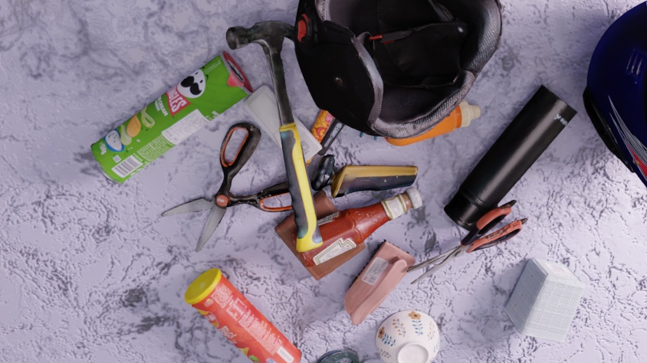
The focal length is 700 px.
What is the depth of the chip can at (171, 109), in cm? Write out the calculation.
Edge pixels: (100, 167), (241, 69)
Real size across the view ≈ 24.1 cm
Size in pixels = √((241 − 100)² + (167 − 69)²) = 172 px
Depth = focal length × real size ÷ size in pixels = 700 × 24.1 ÷ 172 = 98.1 cm
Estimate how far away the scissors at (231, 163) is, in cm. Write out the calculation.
Edge pixels: (252, 124), (195, 250)
Real size across the view ≈ 20.9 cm
Size in pixels = √((252 − 195)² + (250 − 124)²) = 138 px
Depth = focal length × real size ÷ size in pixels = 700 × 20.9 ÷ 138 = 106.0 cm
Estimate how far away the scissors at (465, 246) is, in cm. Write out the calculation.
Edge pixels: (411, 271), (517, 219)
Real size across the view ≈ 18.8 cm
Size in pixels = √((517 − 411)² + (271 − 219)²) = 118 px
Depth = focal length × real size ÷ size in pixels = 700 × 18.8 ÷ 118 = 111.5 cm
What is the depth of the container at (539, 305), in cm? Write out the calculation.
Edge pixels: (558, 263), (529, 336)
Real size across the view ≈ 13.3 cm
Size in pixels = √((558 − 529)² + (336 − 263)²) = 79 px
Depth = focal length × real size ÷ size in pixels = 700 × 13.3 ÷ 79 = 117.8 cm
